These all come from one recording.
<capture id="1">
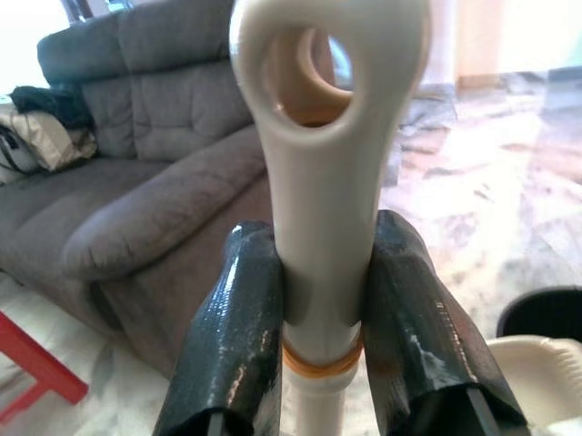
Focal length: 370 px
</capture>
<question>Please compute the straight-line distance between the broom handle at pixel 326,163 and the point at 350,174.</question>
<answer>0.5 cm</answer>
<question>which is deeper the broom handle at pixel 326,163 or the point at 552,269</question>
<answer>The point at 552,269</answer>
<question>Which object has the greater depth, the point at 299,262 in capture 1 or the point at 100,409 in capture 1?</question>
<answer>The point at 100,409 in capture 1</answer>
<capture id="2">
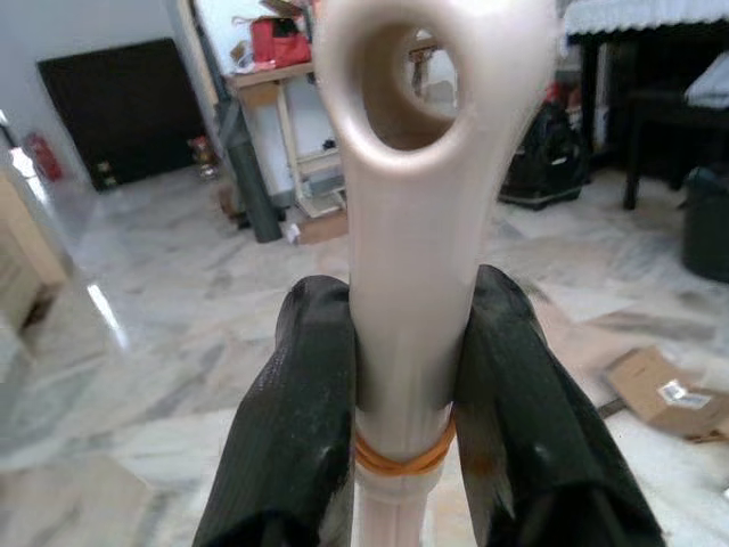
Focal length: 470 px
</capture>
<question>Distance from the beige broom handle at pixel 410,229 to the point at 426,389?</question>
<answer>3.3 cm</answer>
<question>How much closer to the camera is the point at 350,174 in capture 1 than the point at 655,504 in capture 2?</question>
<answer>78.1 cm</answer>
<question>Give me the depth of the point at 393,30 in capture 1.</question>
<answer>6.6 cm</answer>
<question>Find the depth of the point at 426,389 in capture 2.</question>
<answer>8.3 cm</answer>
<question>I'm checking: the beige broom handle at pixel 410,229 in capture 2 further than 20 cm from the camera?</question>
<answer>No</answer>
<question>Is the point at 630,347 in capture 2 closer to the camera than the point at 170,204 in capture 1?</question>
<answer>No</answer>
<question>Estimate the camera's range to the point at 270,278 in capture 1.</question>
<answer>7.1 cm</answer>
